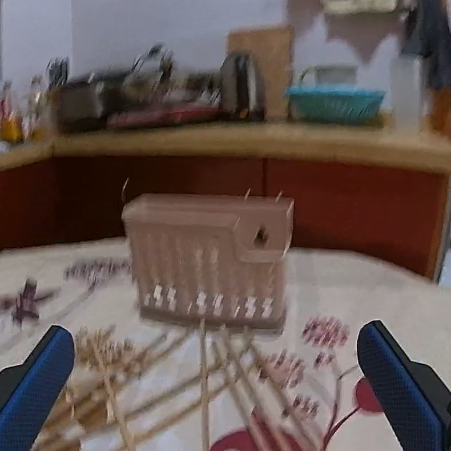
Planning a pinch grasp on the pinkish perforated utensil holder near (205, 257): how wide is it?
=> 17.4 cm.
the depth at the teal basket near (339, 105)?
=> 85.1 cm.
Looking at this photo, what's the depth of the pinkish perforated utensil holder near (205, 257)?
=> 36.8 cm.
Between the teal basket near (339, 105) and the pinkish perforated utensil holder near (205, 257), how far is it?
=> 69.4 cm.
